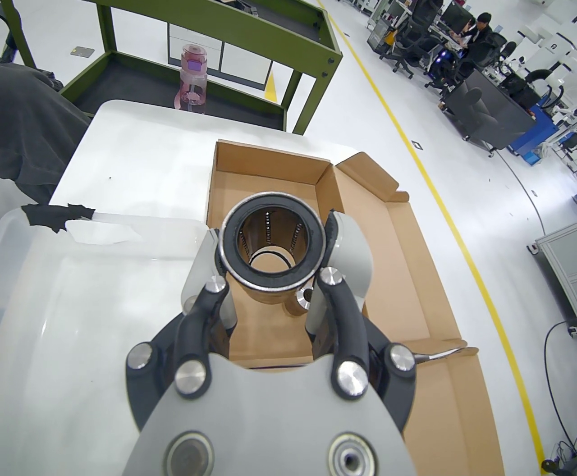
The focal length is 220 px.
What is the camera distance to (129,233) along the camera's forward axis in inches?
9.66

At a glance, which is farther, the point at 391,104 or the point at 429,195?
the point at 391,104

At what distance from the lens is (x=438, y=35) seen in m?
3.069

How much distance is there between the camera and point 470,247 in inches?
62.23

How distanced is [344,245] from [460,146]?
11.372ft

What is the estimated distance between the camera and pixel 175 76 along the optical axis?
753 mm

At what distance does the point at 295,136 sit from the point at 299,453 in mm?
554

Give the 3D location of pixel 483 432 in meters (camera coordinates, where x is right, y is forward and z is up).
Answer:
(0.334, 0.307, -0.337)

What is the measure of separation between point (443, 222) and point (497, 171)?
208.9 centimetres

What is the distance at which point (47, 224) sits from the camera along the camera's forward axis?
212 millimetres

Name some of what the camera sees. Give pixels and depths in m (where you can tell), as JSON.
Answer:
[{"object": "linear bearing", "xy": [272, 246]}, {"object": "pink bottle", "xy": [194, 79], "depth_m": 0.588}, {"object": "green cart", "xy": [215, 27], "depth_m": 0.378}]

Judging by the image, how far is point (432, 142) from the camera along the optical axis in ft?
7.587

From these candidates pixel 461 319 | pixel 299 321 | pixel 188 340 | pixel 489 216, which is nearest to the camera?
pixel 188 340

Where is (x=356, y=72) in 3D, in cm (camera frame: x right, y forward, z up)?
(91.9, 258.3, 194.9)

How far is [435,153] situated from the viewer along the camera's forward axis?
218.0 centimetres

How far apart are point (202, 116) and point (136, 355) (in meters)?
0.509

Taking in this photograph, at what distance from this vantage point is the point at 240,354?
0.279 m

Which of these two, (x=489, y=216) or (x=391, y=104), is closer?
(x=489, y=216)
